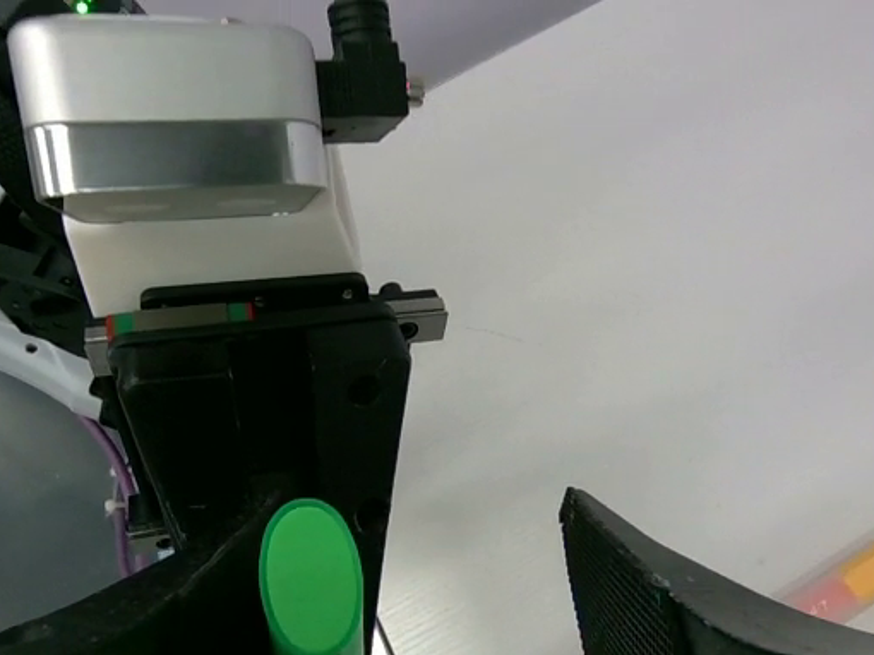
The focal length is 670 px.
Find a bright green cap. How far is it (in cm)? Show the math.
Position in the image: (309, 561)
Opposite edges: (265, 611), (363, 608)
Size in pixels = √((363 - 265)² + (611 - 608)²) = 98 px
Actual size ≈ 1.4 cm
Depth = focal length × actual size / size in pixels = 670 × 1.4 / 98 = 9.6 cm
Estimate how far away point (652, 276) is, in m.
0.498
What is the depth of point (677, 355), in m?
0.468
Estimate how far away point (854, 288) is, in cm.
46.1
